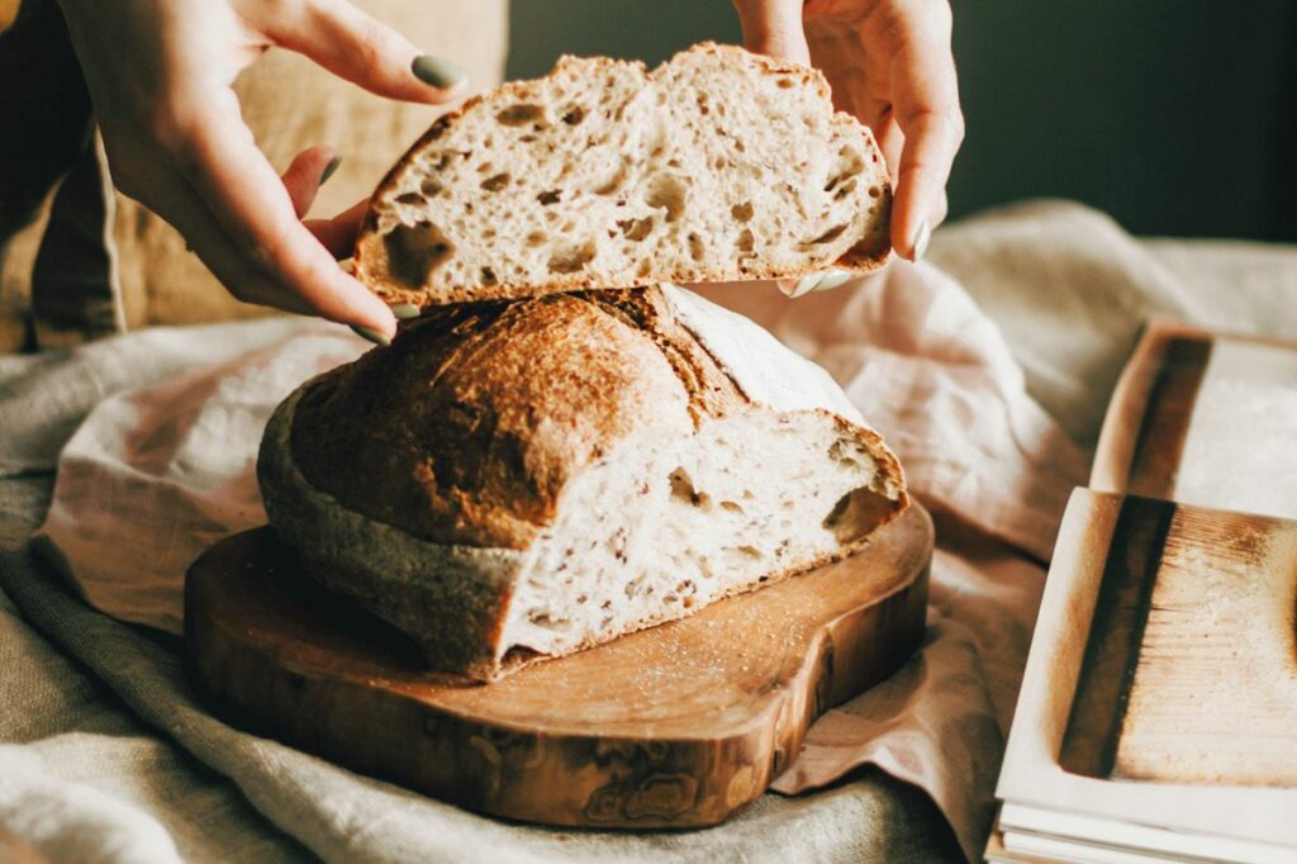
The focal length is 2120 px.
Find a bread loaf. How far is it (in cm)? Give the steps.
Pixel: (570, 473)
Opposite edges: (264, 493), (885, 451)
Apparent span = √((885 − 264)² + (493 − 451)²) = 622 px
Actual span ≈ 21.3 cm
Distance from the camera = focal length × actual span / apparent span = 2120 × 21.3 / 622 = 72.6 cm
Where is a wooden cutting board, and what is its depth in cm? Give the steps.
Pixel: (574, 707)
Opposite edges: (200, 687), (921, 640)
Apparent span = √((921 − 200)² + (687 − 640)²) = 723 px
Actual span ≈ 23.7 cm
Distance from the camera = focal length × actual span / apparent span = 2120 × 23.7 / 723 = 69.5 cm
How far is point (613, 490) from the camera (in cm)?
70.6
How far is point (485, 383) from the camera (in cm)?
71.3
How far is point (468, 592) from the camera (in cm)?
68.2
